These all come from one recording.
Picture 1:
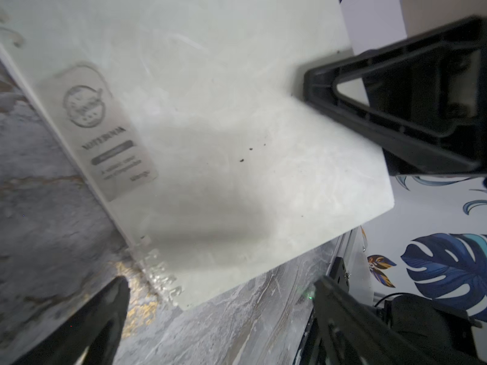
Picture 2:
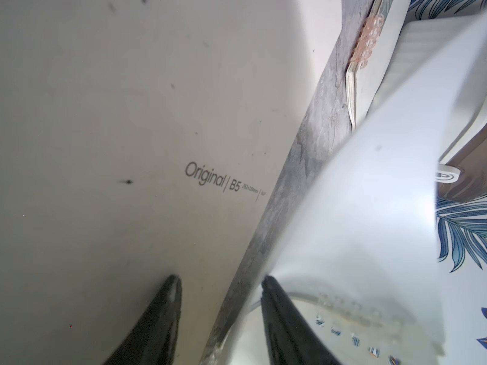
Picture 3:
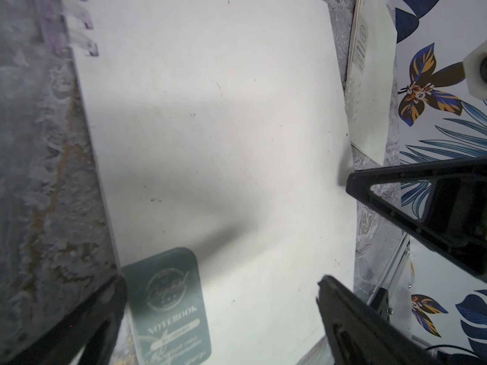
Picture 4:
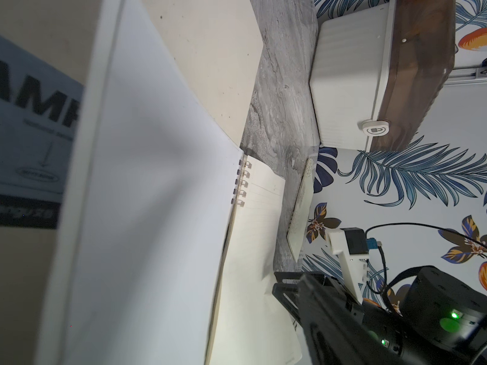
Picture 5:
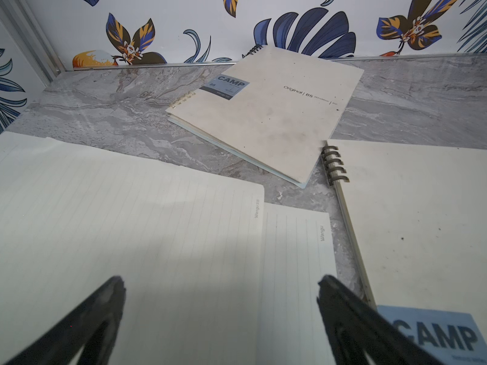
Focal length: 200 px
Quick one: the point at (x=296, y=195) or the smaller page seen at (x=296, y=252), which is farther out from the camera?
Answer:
The point at (x=296, y=195).
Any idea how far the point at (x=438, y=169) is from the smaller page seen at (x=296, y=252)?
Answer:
179 mm.
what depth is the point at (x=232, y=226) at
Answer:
173 mm.
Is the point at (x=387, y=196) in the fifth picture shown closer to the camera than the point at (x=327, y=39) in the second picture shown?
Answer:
No.
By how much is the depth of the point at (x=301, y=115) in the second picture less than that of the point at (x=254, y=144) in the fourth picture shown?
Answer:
111 mm.
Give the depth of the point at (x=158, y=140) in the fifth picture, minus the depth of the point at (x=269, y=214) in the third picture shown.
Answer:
84 mm.
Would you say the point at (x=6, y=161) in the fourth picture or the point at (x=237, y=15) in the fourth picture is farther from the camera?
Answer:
The point at (x=237, y=15) in the fourth picture.
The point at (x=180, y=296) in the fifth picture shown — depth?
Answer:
139 mm.
